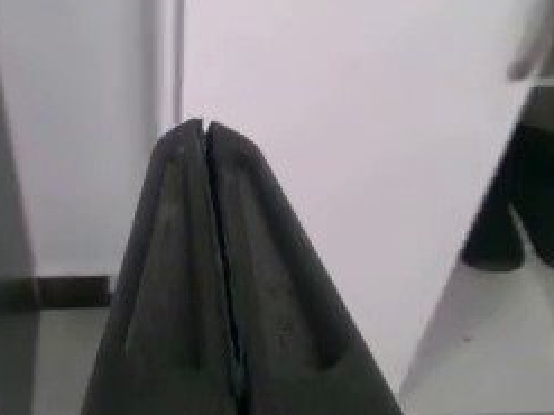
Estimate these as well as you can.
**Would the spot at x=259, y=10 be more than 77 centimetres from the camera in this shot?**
nope

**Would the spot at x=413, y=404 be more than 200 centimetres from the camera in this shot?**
nope

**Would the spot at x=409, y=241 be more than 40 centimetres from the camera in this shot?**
yep

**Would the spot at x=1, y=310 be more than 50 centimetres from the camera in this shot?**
yep

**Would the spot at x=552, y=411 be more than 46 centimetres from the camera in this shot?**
yep

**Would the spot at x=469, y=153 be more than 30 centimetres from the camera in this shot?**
yep

